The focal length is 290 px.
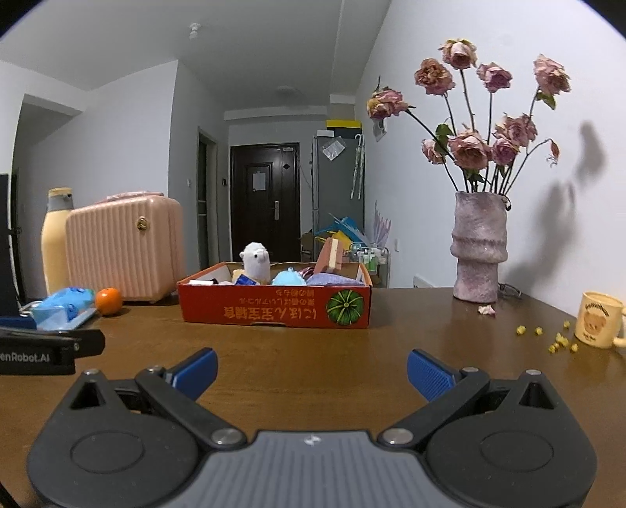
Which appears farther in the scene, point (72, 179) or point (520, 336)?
point (72, 179)

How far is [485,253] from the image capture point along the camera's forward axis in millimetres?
534

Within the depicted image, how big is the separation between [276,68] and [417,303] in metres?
3.409

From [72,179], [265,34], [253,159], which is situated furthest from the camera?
[253,159]

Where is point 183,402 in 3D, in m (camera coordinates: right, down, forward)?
(-0.035, 0.038, 0.065)

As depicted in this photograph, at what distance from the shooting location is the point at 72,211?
1.720 ft

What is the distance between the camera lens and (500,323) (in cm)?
44.4

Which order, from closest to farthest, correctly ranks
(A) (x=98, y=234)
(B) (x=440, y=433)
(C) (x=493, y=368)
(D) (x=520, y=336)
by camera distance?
1. (B) (x=440, y=433)
2. (C) (x=493, y=368)
3. (D) (x=520, y=336)
4. (A) (x=98, y=234)

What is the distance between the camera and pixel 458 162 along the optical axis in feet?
1.482

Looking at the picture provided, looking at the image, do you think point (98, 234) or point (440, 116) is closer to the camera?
point (98, 234)

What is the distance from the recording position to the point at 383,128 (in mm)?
2146

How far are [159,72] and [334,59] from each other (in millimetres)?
1881

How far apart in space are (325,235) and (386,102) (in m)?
2.508

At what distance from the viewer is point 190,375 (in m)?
0.097

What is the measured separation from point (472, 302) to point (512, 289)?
0.463 ft

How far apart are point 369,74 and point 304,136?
7.593 ft

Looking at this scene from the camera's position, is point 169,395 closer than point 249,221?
Yes

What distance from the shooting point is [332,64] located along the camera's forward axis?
2885 millimetres

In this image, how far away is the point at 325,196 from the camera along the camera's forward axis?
3.110 metres

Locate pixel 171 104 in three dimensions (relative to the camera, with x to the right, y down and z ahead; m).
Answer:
(-1.433, -1.577, 2.468)

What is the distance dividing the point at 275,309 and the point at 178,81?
3.172 meters

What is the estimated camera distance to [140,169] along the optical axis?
254.3 centimetres

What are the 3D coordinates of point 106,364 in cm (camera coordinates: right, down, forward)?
(-28.4, 14.3, 30.4)
